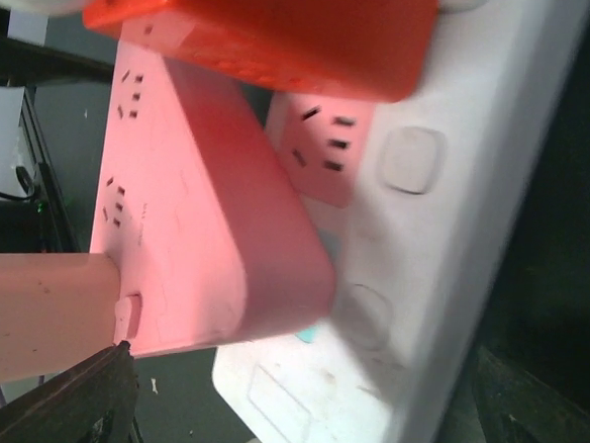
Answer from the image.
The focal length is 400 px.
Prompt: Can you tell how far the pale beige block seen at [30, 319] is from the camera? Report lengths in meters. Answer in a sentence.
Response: Looking through the camera, the pale beige block seen at [30, 319] is about 0.143 m away.

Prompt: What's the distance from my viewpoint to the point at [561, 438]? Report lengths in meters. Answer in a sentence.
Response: From the lens, the point at [561, 438] is about 0.068 m away.

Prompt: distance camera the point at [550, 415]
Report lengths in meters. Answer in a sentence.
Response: The range from the camera to the point at [550, 415] is 0.070 m.

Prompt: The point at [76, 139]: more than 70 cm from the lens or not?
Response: no

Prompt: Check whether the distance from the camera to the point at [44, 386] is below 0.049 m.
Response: no

